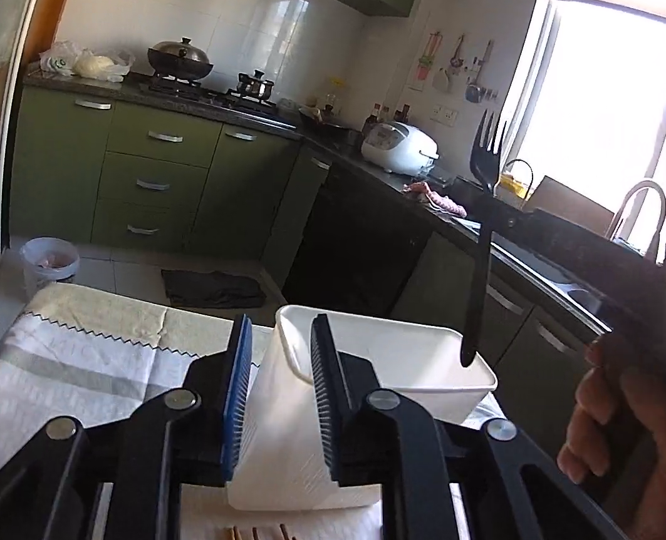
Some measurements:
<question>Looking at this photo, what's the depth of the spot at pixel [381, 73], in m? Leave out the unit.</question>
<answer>2.02</answer>
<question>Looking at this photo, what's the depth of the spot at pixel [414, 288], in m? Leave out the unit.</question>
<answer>1.19</answer>
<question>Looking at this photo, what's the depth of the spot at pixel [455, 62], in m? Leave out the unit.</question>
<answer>1.69</answer>
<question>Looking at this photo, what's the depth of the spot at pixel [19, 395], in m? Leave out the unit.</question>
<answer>0.22</answer>
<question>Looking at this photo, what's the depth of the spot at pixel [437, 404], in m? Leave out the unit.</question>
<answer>0.21</answer>
